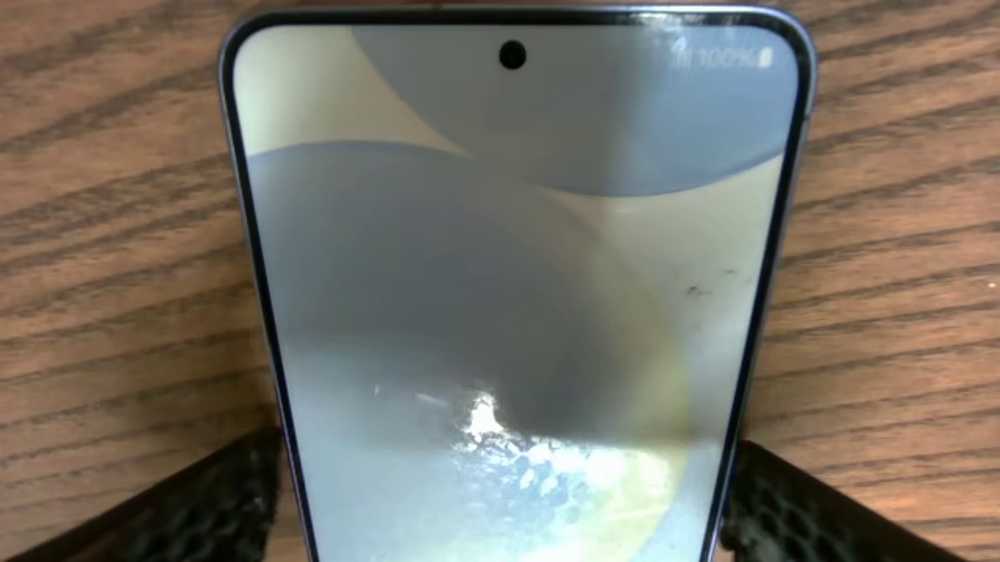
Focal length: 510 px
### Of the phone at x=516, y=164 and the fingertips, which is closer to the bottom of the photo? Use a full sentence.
The fingertips are closer to the bottom edge than the phone at x=516, y=164.

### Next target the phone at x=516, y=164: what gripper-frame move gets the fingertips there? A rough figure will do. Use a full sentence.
To touch the phone at x=516, y=164, the robot must shift its gripper 0 centimeters to the right, 6 centimeters up and 0 centimeters back.

